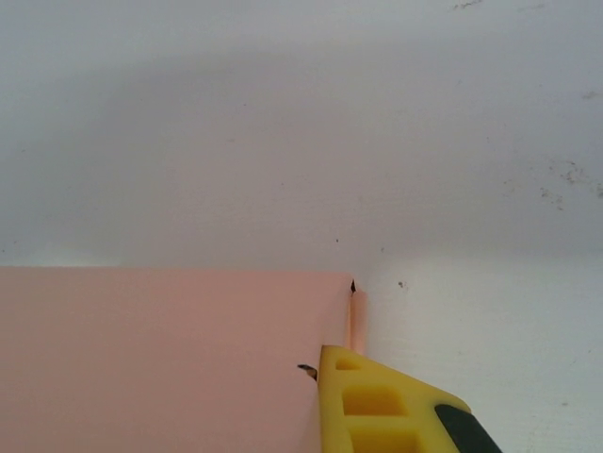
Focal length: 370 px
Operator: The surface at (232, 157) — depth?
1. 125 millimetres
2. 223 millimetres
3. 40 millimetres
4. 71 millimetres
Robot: 2. 223 millimetres
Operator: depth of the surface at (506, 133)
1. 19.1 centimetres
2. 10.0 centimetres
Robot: 1. 19.1 centimetres
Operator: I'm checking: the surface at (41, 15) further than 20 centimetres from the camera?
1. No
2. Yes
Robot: 2. Yes
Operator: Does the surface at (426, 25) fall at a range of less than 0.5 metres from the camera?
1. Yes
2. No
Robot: 1. Yes
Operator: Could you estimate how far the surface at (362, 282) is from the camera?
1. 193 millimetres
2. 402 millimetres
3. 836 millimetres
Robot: 1. 193 millimetres
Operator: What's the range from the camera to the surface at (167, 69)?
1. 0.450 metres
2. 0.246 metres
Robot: 2. 0.246 metres
